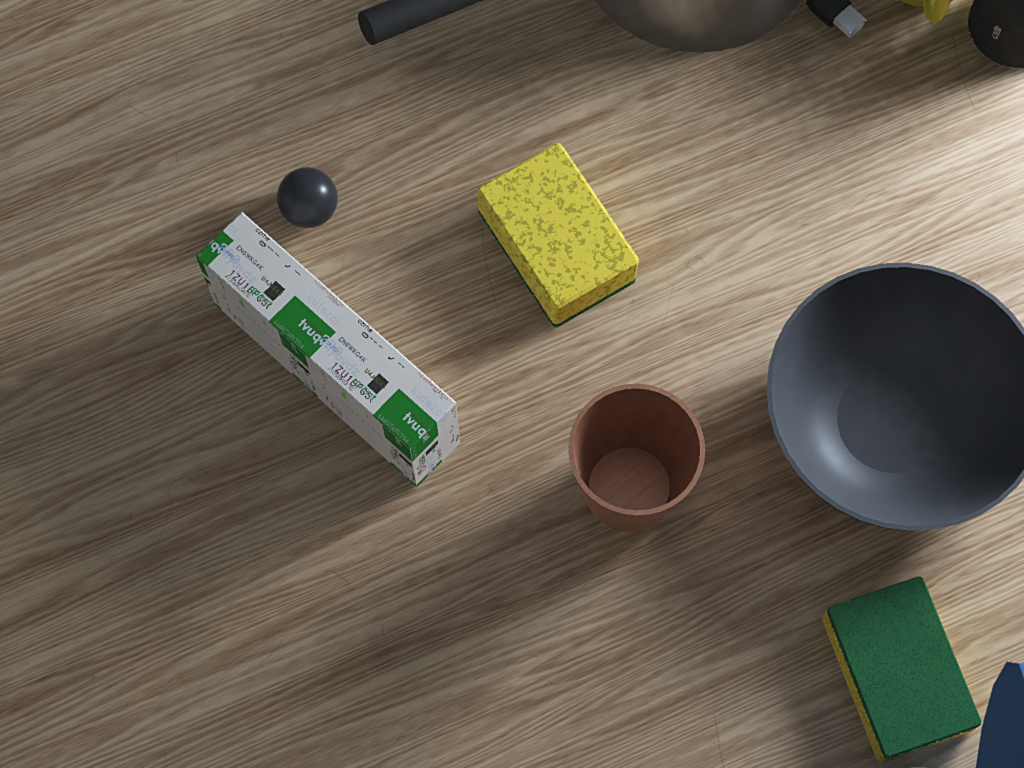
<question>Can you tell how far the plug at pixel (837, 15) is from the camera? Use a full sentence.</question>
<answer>The distance from the camera to the plug at pixel (837, 15) is 140 centimetres.</answer>
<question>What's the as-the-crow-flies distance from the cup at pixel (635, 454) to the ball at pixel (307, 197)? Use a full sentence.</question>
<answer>Going straight from the cup at pixel (635, 454) to the ball at pixel (307, 197) covers 27 centimetres.</answer>
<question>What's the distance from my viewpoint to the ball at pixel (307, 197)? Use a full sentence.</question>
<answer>Measured from the camera, the ball at pixel (307, 197) is 133 centimetres away.</answer>
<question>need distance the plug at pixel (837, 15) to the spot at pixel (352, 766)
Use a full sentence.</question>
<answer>The distance separating the plug at pixel (837, 15) and the spot at pixel (352, 766) is roughly 59 centimetres.</answer>
